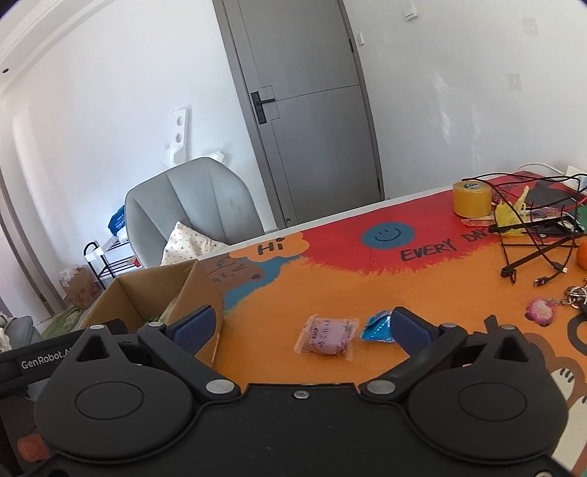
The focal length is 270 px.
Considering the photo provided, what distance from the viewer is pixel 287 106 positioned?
167.4cm

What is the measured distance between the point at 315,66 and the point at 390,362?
6.061 ft

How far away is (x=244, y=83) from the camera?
156.1 cm

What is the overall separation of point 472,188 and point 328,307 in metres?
0.342

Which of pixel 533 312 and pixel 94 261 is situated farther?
pixel 94 261

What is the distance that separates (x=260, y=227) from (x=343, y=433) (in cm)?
96.4

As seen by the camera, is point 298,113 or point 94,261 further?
point 94,261

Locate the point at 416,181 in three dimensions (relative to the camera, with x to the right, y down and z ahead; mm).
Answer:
(642, -338, 1419)

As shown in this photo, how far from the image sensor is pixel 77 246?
1876 millimetres

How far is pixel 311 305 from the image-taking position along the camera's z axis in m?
0.353

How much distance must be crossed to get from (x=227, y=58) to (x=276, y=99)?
451mm

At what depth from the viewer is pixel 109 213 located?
5.922ft

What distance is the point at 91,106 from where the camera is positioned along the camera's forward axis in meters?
1.406

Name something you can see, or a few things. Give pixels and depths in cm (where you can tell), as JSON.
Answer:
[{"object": "blue pack", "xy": [378, 326], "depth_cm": 26.3}, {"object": "yellow tape roll", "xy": [471, 198], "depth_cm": 41.3}, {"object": "keyring", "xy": [541, 309]}, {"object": "pink snack pack", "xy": [327, 336], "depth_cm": 27.2}]

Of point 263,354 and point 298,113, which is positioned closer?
point 263,354

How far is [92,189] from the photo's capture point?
5.551 feet

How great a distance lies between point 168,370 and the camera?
0.211ft

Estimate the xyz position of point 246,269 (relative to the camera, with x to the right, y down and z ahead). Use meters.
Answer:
(-0.097, 0.048, 0.472)
